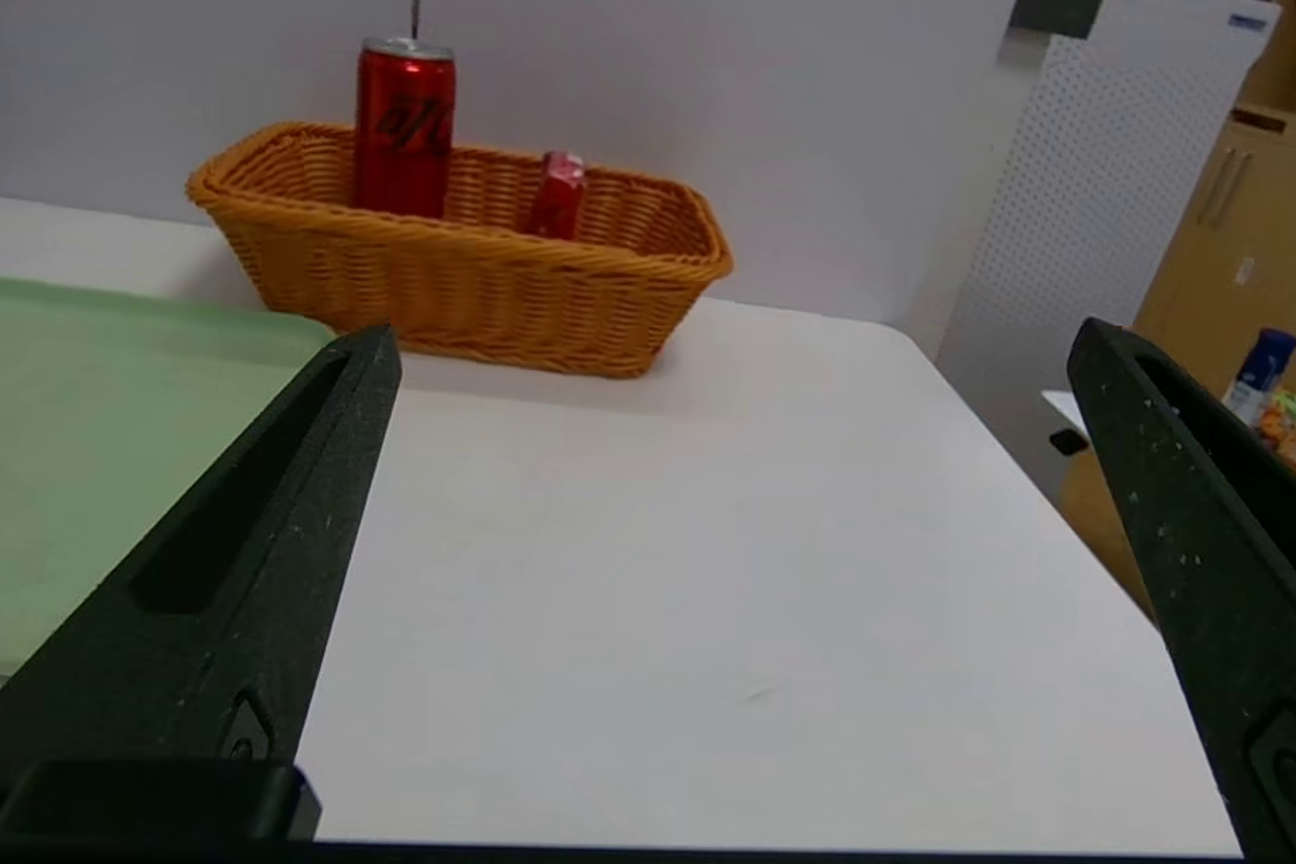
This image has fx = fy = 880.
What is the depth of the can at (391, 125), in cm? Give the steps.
Physical size ≈ 5.3 cm
Edge pixels: (355, 123), (452, 130)
Size in pixels = √((452 − 355)² + (130 − 123)²) = 97 px
Distance from the camera = focal length × physical size / size in pixels = 880 × 5.3 / 97 = 48.1 cm
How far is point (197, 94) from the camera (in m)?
0.580
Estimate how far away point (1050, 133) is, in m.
1.300
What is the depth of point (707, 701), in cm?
29.7
